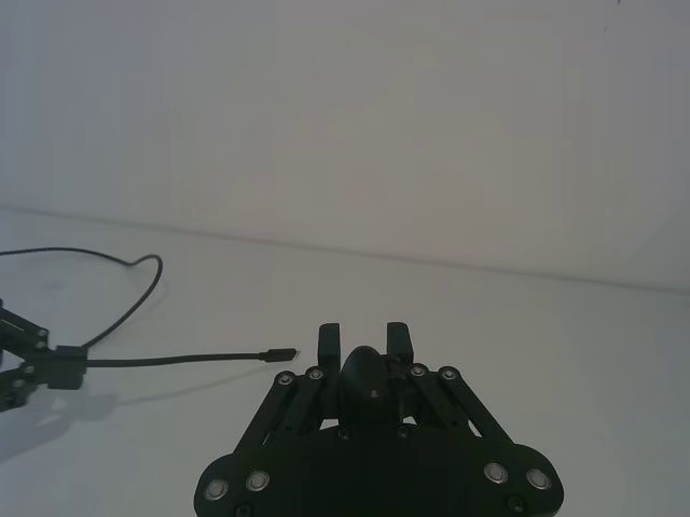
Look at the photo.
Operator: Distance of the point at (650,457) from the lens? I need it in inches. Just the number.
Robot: 14.1
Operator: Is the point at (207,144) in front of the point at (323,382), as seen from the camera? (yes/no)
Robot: No
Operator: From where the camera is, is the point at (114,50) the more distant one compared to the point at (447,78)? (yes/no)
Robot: Yes
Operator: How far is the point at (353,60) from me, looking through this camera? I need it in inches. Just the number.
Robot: 21.1
